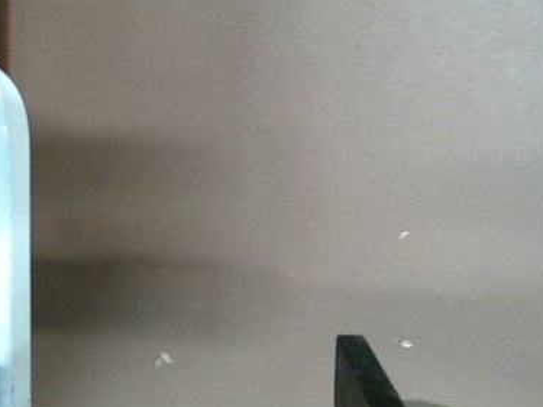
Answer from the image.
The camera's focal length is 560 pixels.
Sideways and up-down adjustment to point the claw at the handle seen at (6, 265)?
a. right: 0.036 metres, down: 0.040 metres
b. left: 0.036 metres, down: 0.040 metres
c. right: 0.036 metres, up: 0.040 metres
d. left: 0.036 metres, up: 0.040 metres
-> d
depth from camera for the handle seen at (6, 265)
a. 0.641 metres
b. 0.220 metres
c. 0.129 metres
d. 0.376 metres
-> c
